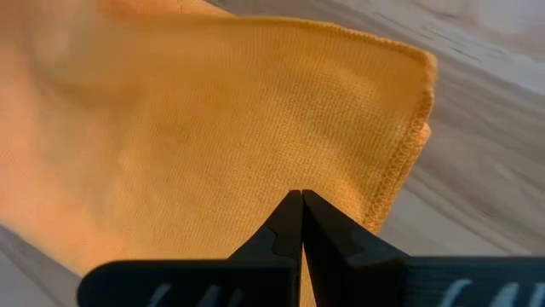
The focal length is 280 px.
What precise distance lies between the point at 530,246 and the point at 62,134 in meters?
0.27

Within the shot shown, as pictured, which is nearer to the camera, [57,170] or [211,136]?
[211,136]

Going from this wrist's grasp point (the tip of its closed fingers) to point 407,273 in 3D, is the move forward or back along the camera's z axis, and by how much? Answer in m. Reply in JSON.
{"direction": "back", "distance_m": 0.074}

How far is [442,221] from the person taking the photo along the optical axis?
127mm

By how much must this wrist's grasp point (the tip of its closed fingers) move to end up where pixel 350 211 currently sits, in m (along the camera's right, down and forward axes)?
(0.025, 0.009, 0.025)

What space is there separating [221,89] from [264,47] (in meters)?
0.03

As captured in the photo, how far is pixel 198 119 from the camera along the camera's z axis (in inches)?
6.19

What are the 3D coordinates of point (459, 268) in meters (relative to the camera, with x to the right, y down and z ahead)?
(0.023, 0.014, 0.035)

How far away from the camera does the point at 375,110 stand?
0.421 feet

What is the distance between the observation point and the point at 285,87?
0.14 m

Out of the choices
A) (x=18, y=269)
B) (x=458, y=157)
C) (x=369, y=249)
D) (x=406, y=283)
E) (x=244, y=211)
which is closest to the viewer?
(x=406, y=283)

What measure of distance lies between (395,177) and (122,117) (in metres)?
0.16

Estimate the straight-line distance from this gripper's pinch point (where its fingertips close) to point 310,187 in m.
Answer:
0.03

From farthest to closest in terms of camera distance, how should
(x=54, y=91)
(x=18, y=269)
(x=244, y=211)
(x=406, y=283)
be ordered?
1. (x=18, y=269)
2. (x=54, y=91)
3. (x=244, y=211)
4. (x=406, y=283)

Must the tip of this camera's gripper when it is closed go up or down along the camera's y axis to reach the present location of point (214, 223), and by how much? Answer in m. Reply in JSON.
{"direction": "down", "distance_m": 0.020}

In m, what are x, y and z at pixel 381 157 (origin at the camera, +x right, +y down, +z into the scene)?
(0.048, 0.001, 0.128)

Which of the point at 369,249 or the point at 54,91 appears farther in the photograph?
the point at 54,91

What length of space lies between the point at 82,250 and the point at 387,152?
20.1 centimetres

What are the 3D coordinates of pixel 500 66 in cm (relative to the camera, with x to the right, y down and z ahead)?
(9.9, -3.9, 12.1)

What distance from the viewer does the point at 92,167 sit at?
18.0 centimetres

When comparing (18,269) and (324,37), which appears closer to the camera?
(324,37)

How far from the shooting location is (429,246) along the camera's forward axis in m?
0.13

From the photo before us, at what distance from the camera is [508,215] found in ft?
0.39

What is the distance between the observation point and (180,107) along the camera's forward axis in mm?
161

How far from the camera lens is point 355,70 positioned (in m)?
0.13

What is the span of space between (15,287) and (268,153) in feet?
0.74

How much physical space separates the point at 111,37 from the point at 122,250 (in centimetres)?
13.5
